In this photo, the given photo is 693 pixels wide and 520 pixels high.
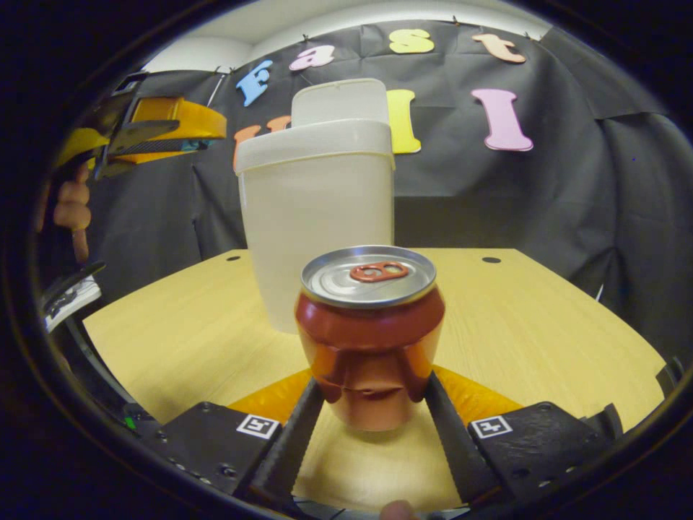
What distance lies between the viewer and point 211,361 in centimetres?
25.2

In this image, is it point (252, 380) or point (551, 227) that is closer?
point (252, 380)

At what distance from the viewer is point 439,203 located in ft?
2.181

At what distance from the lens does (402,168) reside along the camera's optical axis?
67.5cm

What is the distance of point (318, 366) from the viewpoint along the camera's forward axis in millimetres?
92

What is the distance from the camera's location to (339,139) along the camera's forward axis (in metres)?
0.223

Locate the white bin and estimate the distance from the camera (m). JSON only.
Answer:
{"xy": [317, 223], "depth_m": 0.264}

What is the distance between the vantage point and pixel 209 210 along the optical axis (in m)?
0.997

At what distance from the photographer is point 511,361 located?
7.69 inches

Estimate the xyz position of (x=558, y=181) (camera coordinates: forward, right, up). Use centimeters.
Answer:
(46.3, 66.9, 30.7)

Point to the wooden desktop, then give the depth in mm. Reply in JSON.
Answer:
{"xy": [548, 325], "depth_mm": 235}

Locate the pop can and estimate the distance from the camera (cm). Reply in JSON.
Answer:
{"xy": [370, 325], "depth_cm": 7.6}

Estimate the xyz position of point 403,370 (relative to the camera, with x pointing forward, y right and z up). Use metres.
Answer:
(0.083, 0.022, -0.052)

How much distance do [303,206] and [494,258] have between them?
1.875ft

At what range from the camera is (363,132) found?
8.64 inches

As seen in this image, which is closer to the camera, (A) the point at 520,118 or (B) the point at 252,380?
(B) the point at 252,380

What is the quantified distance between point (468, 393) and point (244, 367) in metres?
0.262

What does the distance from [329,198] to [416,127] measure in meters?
0.600

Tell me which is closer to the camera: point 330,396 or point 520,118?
point 330,396

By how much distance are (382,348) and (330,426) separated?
16.3cm
